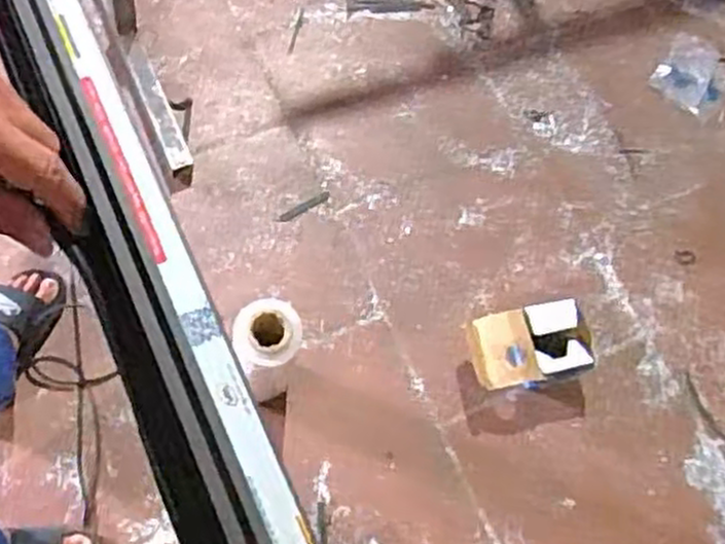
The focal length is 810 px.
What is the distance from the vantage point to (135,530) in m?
1.20

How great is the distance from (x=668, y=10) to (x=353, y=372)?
1042 millimetres

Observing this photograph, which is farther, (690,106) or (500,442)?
(690,106)

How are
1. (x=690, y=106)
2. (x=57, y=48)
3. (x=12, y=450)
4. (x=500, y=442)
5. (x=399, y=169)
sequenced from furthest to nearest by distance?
1. (x=690, y=106)
2. (x=399, y=169)
3. (x=500, y=442)
4. (x=12, y=450)
5. (x=57, y=48)

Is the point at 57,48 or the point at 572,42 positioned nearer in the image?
the point at 57,48

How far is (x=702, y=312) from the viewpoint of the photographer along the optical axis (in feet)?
4.90

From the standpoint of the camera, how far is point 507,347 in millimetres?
1317

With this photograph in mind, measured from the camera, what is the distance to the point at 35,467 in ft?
3.93

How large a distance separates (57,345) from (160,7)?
2.189ft

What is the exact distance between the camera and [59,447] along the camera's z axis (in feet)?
3.96

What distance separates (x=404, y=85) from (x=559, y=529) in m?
0.82

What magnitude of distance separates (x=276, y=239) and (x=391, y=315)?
0.771 feet

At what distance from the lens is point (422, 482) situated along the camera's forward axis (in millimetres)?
1294

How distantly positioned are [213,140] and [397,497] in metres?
0.68

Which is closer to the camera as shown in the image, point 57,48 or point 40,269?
point 57,48

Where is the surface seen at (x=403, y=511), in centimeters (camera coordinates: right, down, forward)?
(5.8, 36.4, 127.3)

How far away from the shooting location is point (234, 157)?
141.8 centimetres

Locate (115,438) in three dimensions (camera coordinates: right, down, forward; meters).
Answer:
(-0.382, 0.257, 1.227)

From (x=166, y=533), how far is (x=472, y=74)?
1005 millimetres

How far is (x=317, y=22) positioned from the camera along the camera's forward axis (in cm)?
156.2

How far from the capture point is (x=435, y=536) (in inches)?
49.99

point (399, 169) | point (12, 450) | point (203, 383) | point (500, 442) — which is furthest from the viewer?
point (399, 169)

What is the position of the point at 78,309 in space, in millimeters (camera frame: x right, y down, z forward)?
(-446, 59, 1229)
